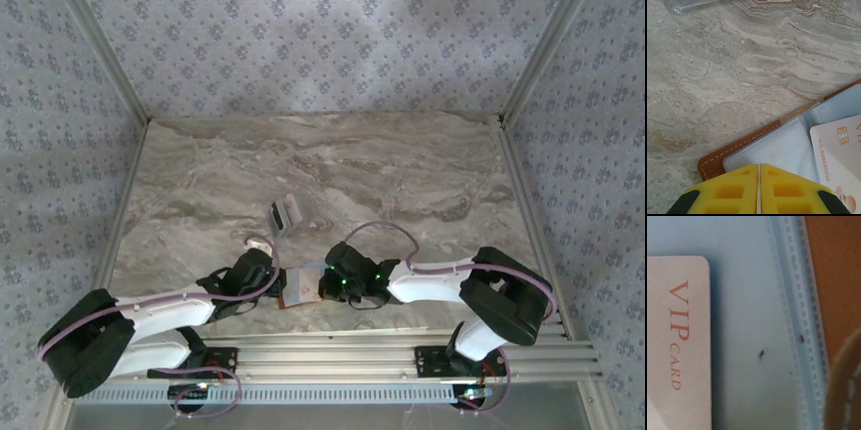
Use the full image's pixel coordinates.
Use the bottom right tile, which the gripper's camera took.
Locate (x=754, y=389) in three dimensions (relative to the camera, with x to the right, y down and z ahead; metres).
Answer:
(0.000, 0.017, 0.085)

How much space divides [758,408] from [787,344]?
1.9 cm

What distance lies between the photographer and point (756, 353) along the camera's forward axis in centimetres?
8.2

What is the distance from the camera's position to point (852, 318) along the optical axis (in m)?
0.073

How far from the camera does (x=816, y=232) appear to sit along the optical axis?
0.240ft

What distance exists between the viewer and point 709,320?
0.082 metres

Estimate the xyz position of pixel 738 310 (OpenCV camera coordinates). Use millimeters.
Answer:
(-4, -3, 83)

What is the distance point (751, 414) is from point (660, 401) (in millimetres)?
28

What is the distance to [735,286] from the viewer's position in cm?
8.2

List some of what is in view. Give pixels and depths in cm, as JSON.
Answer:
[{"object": "credit card", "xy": [650, 358], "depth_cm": 9.3}]

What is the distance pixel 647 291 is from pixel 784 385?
4.5cm

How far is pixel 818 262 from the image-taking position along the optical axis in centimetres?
7.4

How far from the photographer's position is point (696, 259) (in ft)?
0.267

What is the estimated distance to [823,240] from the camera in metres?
0.073
